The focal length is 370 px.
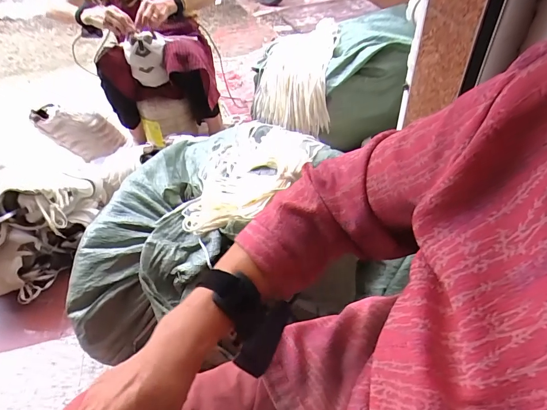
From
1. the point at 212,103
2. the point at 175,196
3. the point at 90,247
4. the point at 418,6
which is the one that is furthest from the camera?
the point at 212,103

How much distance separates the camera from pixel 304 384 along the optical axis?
0.364 metres

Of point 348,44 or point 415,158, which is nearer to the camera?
point 415,158

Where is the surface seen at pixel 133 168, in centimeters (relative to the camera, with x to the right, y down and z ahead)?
(-40.2, -10.5, 104.9)

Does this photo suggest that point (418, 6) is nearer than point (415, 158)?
No

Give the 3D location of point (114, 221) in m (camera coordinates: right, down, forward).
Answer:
(-0.313, 0.032, 0.722)

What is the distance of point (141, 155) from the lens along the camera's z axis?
111.4 cm

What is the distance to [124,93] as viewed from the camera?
4.085 ft

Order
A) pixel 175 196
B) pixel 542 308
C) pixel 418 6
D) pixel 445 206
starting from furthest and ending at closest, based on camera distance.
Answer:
pixel 418 6, pixel 175 196, pixel 445 206, pixel 542 308

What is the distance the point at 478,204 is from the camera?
0.221 meters

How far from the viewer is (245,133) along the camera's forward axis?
963 mm

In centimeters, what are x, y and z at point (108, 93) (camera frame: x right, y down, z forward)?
(-56.0, -37.8, 124.2)

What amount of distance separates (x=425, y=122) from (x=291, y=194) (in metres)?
0.145

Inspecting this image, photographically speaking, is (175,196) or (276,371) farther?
(175,196)

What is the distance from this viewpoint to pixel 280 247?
34.0 centimetres

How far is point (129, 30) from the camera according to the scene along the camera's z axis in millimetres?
1192

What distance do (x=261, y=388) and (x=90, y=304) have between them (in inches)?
18.08

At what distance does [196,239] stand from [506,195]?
57.0 cm

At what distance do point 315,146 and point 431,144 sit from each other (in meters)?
0.659

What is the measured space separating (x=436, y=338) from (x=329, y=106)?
1129 millimetres

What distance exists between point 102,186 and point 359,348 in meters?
1.033

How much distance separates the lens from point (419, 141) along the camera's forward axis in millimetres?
274

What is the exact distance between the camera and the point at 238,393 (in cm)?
36.2
